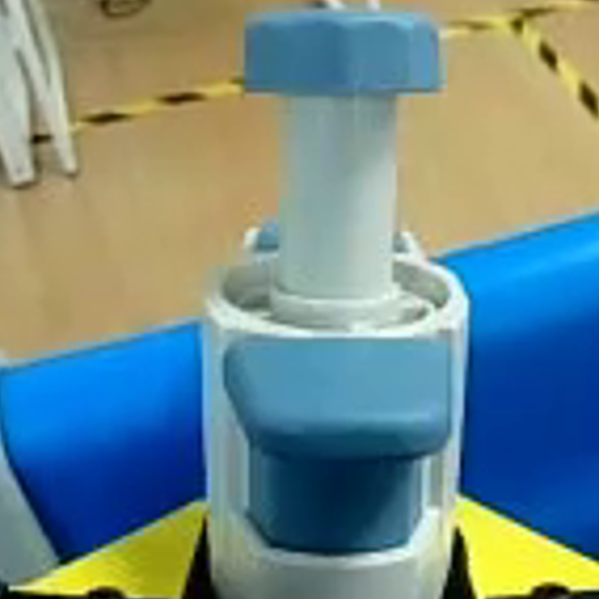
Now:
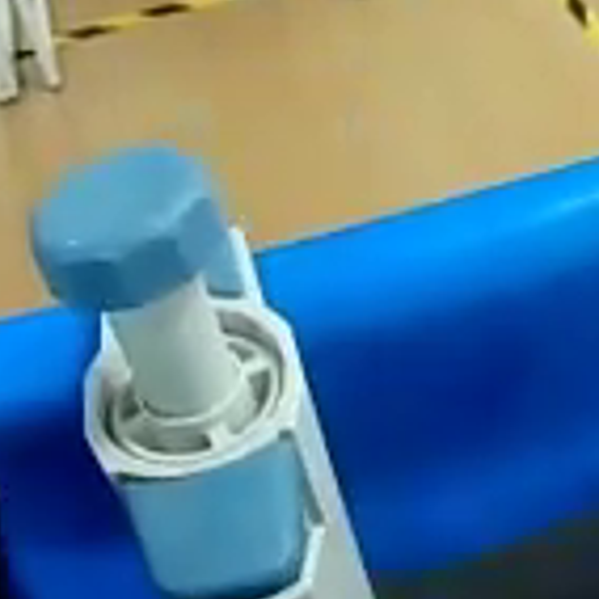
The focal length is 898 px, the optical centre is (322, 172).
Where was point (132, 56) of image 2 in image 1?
[147, 144]
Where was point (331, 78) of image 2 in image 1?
hidden
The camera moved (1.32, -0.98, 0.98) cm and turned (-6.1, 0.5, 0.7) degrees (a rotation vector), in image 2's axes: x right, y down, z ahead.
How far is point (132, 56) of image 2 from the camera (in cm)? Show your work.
Match in image 1: (147, 144)
Lens distortion: small
Without the rotation = (147, 144) rotated by (6.1, -0.5, -0.7) degrees = (136, 50)
Shift in y = 50 - 56 = -6 px, too small to triangulate
Depth ~ 189.8 cm
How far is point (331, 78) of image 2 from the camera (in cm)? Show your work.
Match in image 1: hidden, so can't triangulate
Depth ~ 176.2 cm
